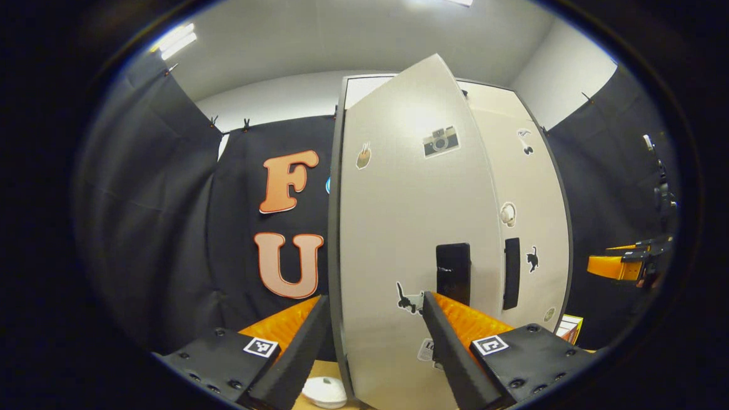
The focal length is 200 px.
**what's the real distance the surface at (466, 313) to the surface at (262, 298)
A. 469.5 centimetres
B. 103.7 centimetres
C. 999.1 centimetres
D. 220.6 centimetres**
B

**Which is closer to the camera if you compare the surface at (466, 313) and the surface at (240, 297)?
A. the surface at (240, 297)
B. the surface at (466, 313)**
B

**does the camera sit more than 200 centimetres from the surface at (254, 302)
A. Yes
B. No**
B

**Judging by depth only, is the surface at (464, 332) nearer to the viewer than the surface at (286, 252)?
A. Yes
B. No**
A

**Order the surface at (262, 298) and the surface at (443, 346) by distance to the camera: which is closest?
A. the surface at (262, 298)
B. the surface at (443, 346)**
B

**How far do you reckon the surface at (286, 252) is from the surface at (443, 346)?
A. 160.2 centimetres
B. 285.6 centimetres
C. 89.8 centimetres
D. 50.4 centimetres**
C

